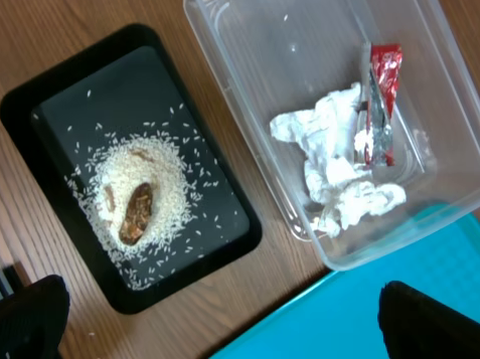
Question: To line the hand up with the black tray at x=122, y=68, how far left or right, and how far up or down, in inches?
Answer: Jog 4.6 inches left and 0.9 inches up.

